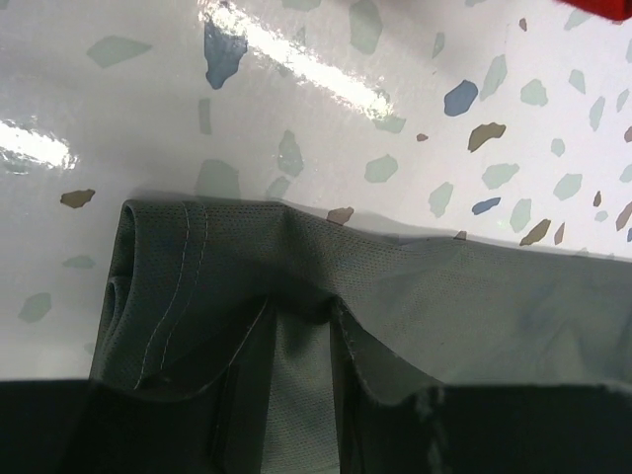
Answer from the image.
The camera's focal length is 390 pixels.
Tell me the distance from the camera to the grey t-shirt at x=464, y=296. Measure in inches. Format: JSON
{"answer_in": 7.7}
what depth is the spot at pixel x=587, y=240 at
Measure in inches. Format: JSON
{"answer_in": 8.7}
I'd like the distance from the camera to the spot at pixel x=221, y=60. Measure in inches. Format: JSON
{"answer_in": 4.3}
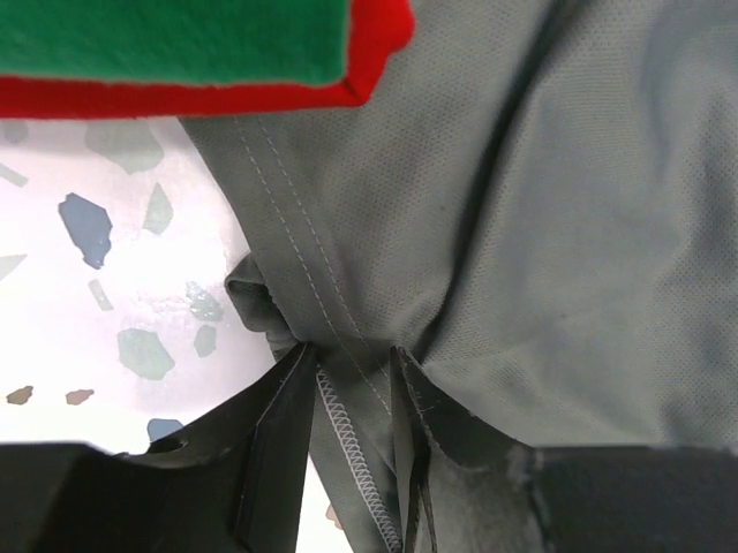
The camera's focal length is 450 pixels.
Tell me the distance from the camera to the spot at pixel x=205, y=402. Measure in inches. Format: JSON
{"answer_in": 6.0}
what depth is the spot at pixel x=503, y=190 at
Measure in inches. Format: JSON
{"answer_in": 5.5}
I'd like the distance from the camera to the spot at pixel x=173, y=173. Measure in inches. Format: JSON
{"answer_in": 5.0}
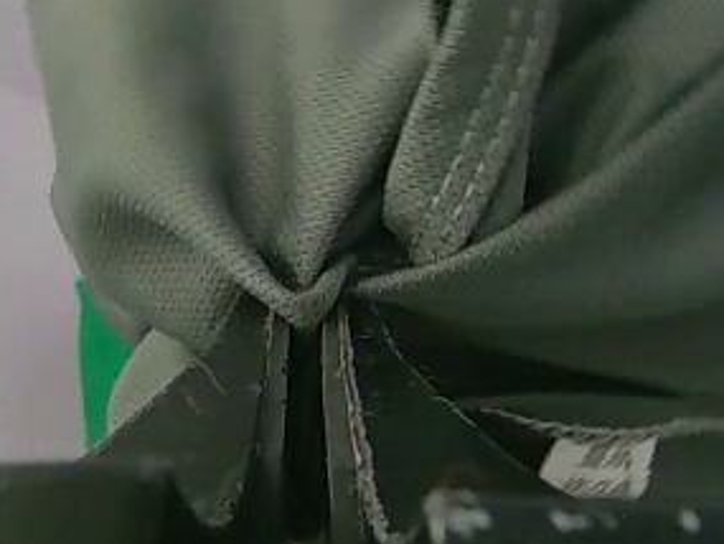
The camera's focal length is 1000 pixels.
Tell me the distance from the camera to the spot at pixel x=646, y=364. Measure in inches. Format: JSON
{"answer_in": 5.6}
what depth is the spot at pixel x=194, y=13 at
Measure in inches. Format: JSON
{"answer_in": 5.5}
I'd like the distance from the camera to the spot at pixel x=661, y=133. Measure in inches. Format: JSON
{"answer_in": 5.2}
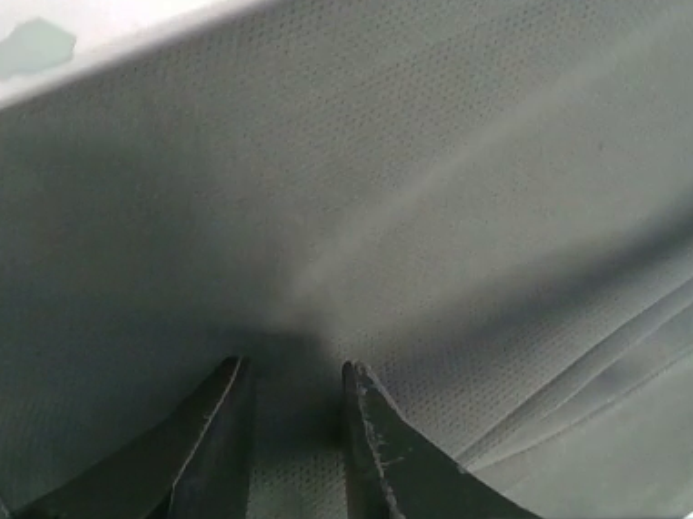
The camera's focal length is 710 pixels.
Tell me the distance from the camera to the grey cloth at x=470, y=141. Measure in inches. Format: JSON
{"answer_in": 6.0}
what depth is the spot at pixel x=552, y=223 at
Measure in inches. Format: JSON
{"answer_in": 6.8}
I'd like the distance from the camera to the spot at pixel x=140, y=323. Measure in inches. Format: JSON
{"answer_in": 5.4}
